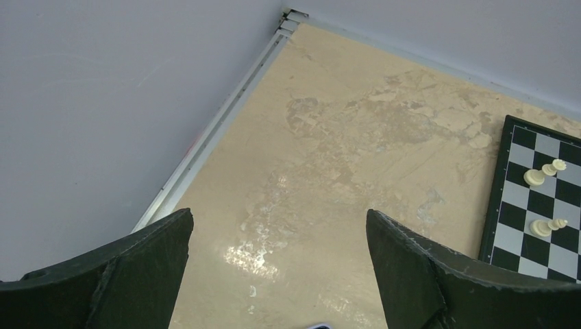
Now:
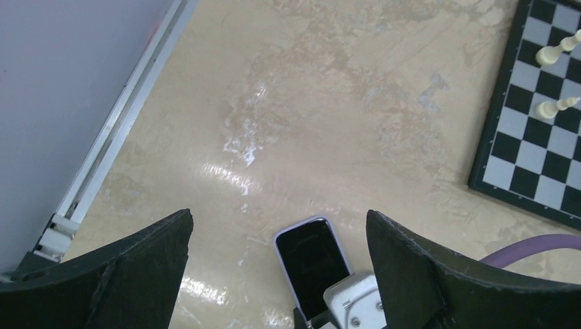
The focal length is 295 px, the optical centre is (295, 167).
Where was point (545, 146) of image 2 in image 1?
[545, 264]
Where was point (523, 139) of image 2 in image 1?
[521, 256]
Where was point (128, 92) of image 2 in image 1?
[163, 196]
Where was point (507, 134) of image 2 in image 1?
[504, 250]
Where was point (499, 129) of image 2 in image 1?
[495, 244]
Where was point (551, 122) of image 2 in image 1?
[548, 240]
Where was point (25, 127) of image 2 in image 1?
[78, 226]
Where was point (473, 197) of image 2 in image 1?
hidden
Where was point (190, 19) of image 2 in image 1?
[221, 138]
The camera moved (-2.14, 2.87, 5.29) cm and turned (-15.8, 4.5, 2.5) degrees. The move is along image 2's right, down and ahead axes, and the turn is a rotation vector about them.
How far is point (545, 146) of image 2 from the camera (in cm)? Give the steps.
In image 1: (545, 264)
Lens distortion: small
Corrected for the turn = (545, 264) rotated by (15.8, -4.5, -2.5) degrees = (500, 167)
Shift in x = 500 - 545 = -45 px
Pixels from centre = 500 - 295 = 205 px
Depth = (focal length × move right - pixels from centre × move ahead) / shift = (295 × (-2.14) - 205 × 5.29) / (-45) = (-631.3 - 1084.45) / (-45) = -1715.75 / (-45) = 38.1 cm
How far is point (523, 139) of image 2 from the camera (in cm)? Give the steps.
In image 1: (521, 256)
Lens distortion: small
Corrected for the turn = (521, 256) rotated by (15.8, -4.5, -2.5) degrees = (480, 161)
Shift in x = 480 - 523 = -43 px
Pixels from centre = 480 - 295 = 185 px
Depth = (focal length × move right - pixels from centre × move ahead) / shift = (295 × (-2.14) - 185 × 5.29) / (-43) = (-631.3 - 978.65) / (-43) = -1609.95 / (-43) = 37.4 cm
